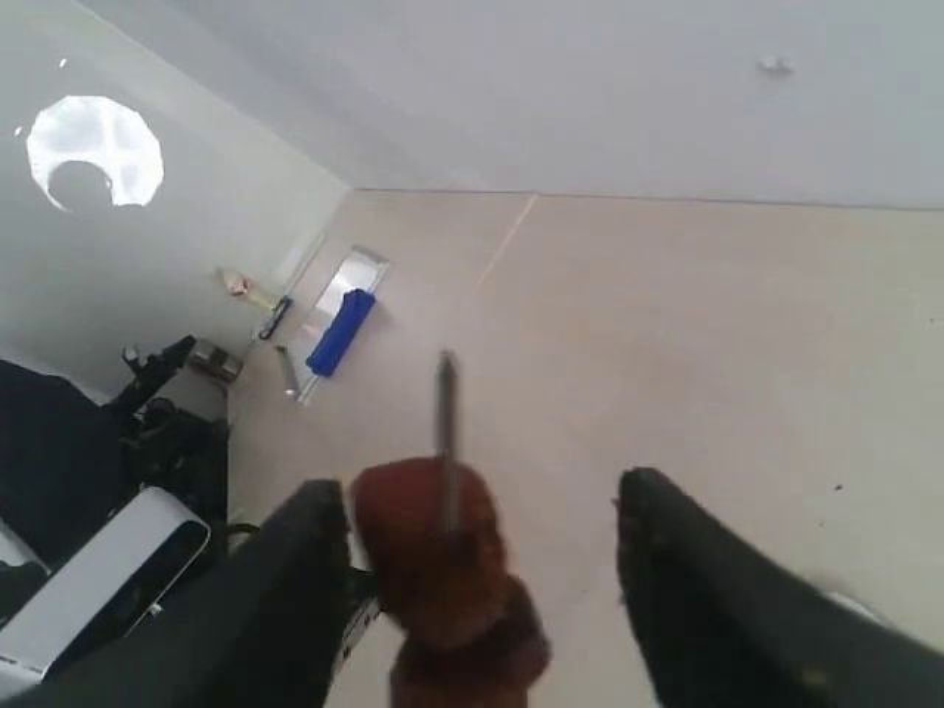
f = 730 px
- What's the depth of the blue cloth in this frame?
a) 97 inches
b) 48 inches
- b)
